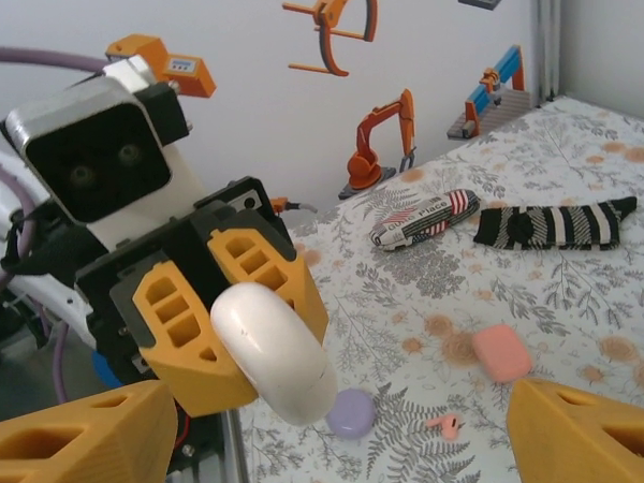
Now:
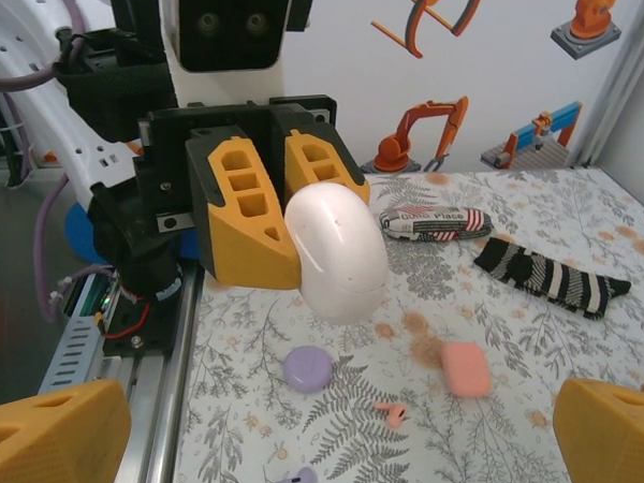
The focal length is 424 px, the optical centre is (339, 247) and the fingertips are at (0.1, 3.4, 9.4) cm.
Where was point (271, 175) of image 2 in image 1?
[198, 290]
